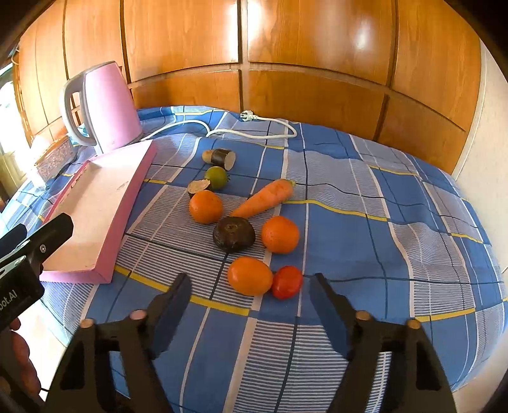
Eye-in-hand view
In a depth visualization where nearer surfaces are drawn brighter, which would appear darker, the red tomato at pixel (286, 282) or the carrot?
The carrot.
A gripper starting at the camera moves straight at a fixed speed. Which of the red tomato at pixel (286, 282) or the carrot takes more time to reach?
The carrot.
